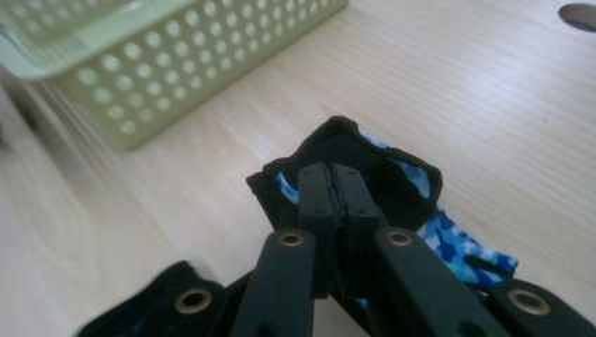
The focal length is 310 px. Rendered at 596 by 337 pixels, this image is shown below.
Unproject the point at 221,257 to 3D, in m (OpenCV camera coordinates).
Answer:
(-0.046, 0.055, 0.187)

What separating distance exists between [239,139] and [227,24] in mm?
85

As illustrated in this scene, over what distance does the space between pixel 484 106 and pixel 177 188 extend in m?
0.241

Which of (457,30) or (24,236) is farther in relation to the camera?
(457,30)

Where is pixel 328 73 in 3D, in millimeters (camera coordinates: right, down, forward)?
(27, -83, 269)

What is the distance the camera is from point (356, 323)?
163 millimetres

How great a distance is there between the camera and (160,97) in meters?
0.223

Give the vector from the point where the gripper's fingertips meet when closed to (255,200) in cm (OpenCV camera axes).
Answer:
(-3.7, 1.5, 9.4)

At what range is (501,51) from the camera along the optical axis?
0.896ft

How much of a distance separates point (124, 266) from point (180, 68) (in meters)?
0.138

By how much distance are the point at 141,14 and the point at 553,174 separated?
41.0 cm

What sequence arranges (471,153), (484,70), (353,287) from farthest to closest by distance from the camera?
1. (484,70)
2. (471,153)
3. (353,287)

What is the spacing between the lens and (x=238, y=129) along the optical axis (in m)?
0.240

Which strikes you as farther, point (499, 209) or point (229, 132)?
point (229, 132)

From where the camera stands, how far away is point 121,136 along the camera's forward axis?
0.719ft

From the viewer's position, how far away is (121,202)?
0.211m

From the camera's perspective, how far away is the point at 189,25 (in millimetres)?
203

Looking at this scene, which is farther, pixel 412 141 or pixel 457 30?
pixel 457 30

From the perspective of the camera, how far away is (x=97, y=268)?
187 millimetres

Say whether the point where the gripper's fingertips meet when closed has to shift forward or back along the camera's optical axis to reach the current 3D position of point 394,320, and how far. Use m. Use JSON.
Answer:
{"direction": "back", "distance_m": 0.053}

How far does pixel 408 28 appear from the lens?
0.298 meters

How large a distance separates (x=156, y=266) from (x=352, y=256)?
0.501 ft

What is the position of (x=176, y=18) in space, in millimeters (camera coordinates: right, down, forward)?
(-77, -95, 193)

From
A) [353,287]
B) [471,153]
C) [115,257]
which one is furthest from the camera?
[471,153]

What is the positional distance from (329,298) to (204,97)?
18.3 centimetres

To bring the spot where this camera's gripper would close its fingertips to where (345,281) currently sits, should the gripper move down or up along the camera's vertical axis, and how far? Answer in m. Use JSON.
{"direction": "down", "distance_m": 0.023}

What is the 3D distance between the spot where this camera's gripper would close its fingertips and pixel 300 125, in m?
0.133
